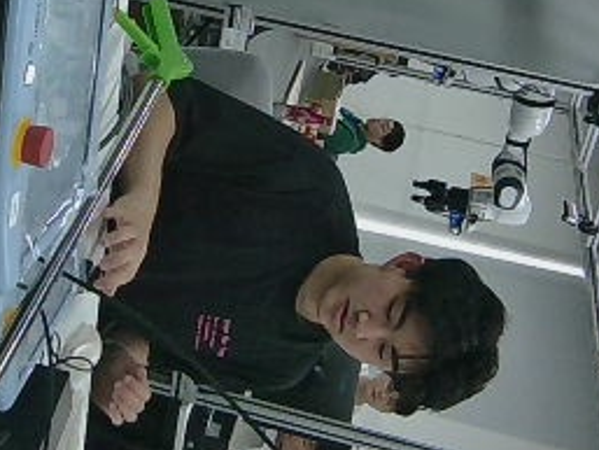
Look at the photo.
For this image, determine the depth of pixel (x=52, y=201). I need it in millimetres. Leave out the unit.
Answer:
849
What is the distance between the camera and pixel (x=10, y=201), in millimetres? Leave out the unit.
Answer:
729
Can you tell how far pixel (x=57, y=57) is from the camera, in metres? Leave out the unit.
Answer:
0.783
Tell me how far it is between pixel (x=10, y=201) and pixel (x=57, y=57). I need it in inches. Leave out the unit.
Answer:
4.8
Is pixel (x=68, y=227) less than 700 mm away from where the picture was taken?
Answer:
no
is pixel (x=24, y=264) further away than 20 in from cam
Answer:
yes
